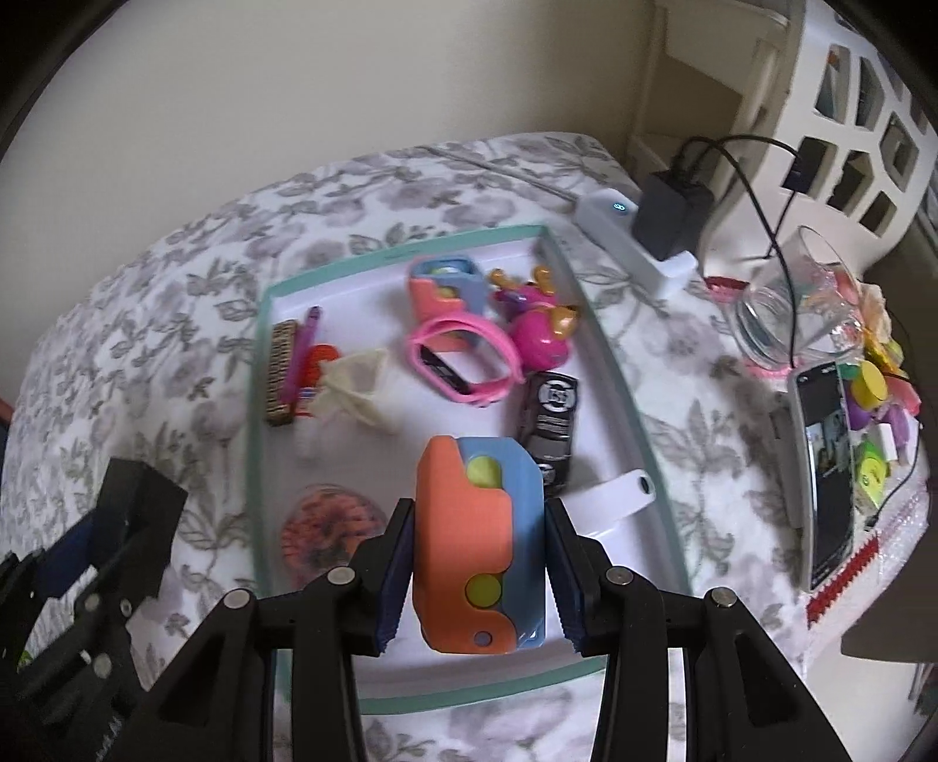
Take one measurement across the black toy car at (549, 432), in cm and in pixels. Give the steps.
True size ≈ 3.1 cm
Edge pixels: (518, 429), (573, 435)
Apparent size = √((573 - 518)² + (435 - 429)²) = 55 px
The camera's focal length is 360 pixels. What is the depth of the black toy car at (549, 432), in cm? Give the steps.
Depth = focal length · true size / apparent size = 360 · 3.1 / 55 = 20.3 cm
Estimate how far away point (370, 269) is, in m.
0.258
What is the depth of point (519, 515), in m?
0.106
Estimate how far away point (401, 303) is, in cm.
26.0
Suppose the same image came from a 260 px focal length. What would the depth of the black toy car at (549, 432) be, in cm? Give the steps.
Depth = focal length · true size / apparent size = 260 · 3.1 / 55 = 14.7 cm
